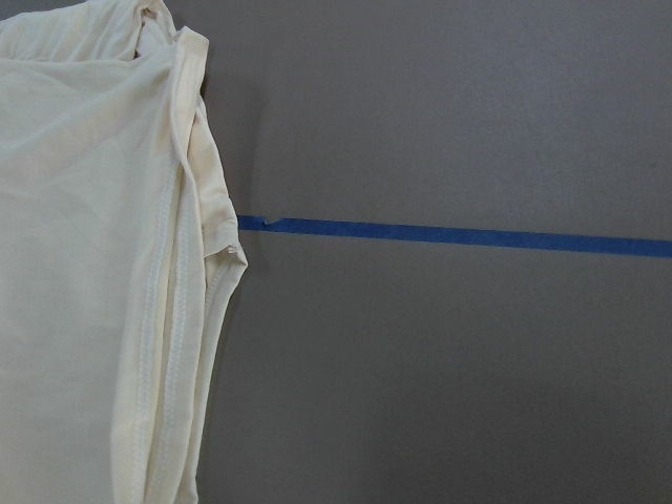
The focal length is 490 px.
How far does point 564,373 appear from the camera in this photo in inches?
10.26

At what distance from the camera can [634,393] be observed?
252mm

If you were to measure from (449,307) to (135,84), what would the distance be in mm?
274

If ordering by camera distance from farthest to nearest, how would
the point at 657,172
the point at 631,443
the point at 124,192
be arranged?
1. the point at 124,192
2. the point at 657,172
3. the point at 631,443

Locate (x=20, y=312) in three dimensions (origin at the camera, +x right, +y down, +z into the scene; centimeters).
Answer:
(-20.6, 4.0, 31.5)

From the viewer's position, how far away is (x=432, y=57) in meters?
0.335

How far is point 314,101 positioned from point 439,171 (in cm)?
10.2

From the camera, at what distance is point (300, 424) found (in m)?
0.273

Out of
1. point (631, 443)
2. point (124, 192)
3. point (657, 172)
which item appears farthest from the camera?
point (124, 192)

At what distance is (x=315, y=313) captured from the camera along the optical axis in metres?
0.292

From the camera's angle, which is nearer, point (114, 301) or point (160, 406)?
point (160, 406)

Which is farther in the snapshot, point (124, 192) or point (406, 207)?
point (124, 192)

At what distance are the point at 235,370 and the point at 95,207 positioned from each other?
0.151m

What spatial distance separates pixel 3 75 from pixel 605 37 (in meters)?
0.456

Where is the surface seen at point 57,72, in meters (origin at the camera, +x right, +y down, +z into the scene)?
(-0.222, -0.141, 0.384)

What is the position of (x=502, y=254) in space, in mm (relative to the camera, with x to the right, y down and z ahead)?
(97, 2, 285)

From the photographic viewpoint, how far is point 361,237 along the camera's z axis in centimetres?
30.2

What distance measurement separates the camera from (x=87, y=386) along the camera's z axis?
0.295 m

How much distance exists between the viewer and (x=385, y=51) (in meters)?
0.343

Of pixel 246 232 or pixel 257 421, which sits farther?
pixel 246 232

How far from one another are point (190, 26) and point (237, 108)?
3.67 inches

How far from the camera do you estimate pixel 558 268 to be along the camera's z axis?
278 millimetres

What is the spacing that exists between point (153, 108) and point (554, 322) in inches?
12.02
